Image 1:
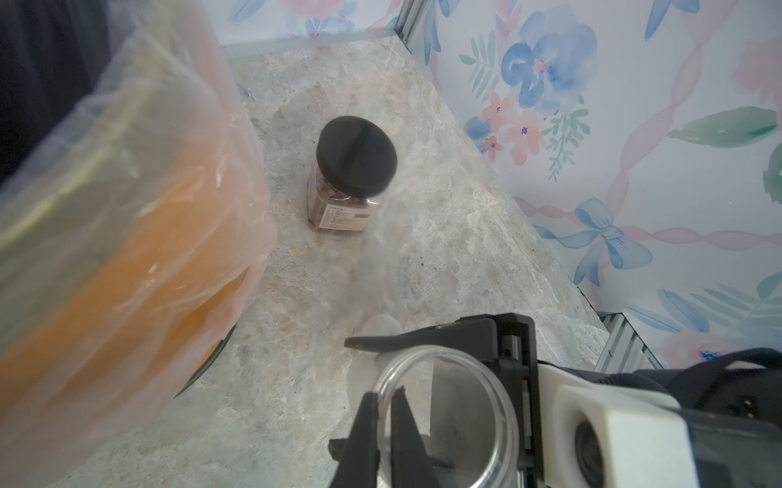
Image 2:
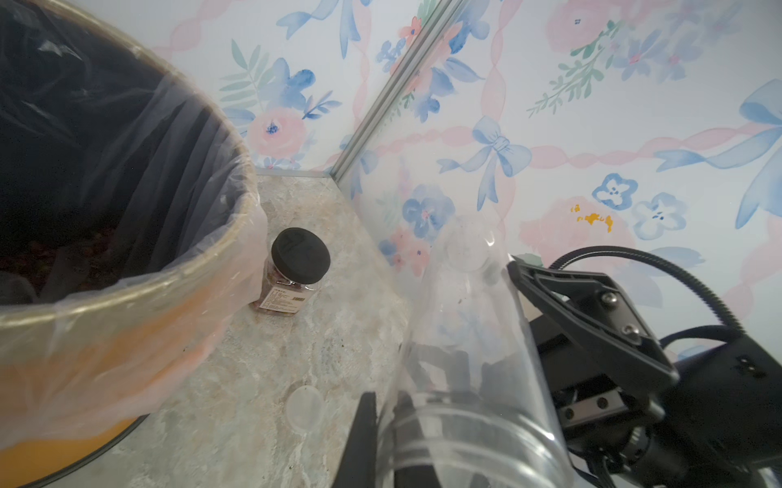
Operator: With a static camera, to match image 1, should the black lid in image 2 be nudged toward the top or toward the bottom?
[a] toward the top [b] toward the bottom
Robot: a
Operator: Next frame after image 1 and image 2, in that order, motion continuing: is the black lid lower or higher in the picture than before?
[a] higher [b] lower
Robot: b
